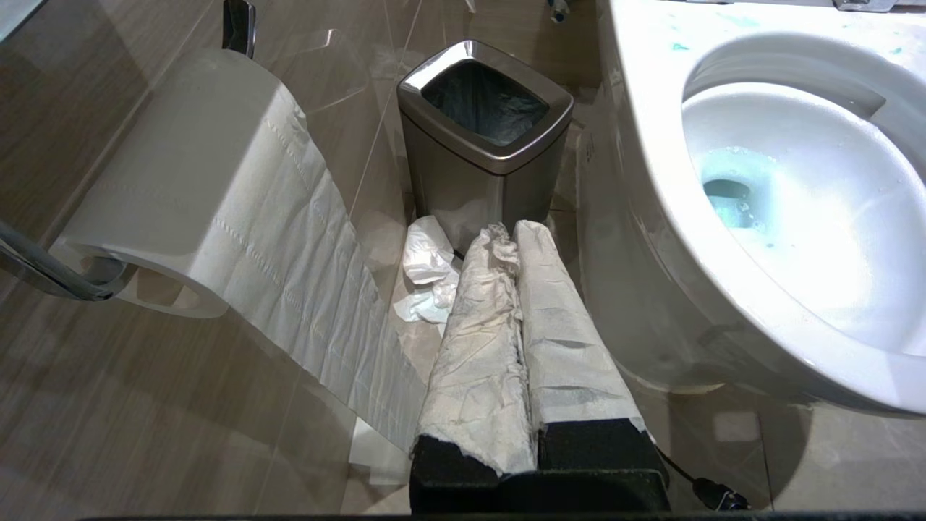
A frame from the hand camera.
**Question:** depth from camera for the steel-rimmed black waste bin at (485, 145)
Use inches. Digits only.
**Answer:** 24.2

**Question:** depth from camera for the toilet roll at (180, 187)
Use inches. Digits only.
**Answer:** 6.9

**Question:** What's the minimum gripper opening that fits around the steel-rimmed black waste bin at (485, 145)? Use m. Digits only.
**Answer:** 0.247

